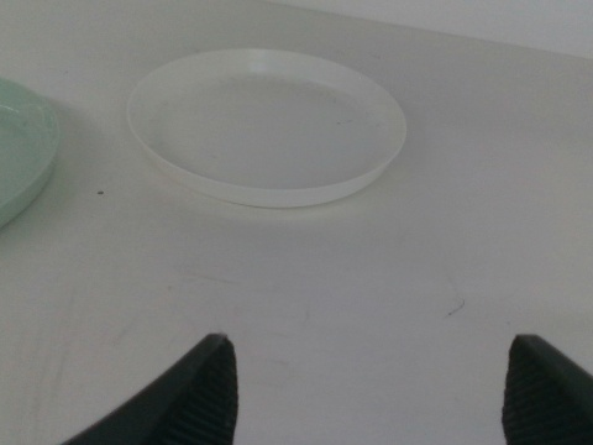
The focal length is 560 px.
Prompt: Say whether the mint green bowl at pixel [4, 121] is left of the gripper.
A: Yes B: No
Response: A

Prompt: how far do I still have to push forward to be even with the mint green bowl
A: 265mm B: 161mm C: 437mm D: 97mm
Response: A

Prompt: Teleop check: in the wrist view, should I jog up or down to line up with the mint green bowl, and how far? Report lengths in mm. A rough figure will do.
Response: up: 5mm

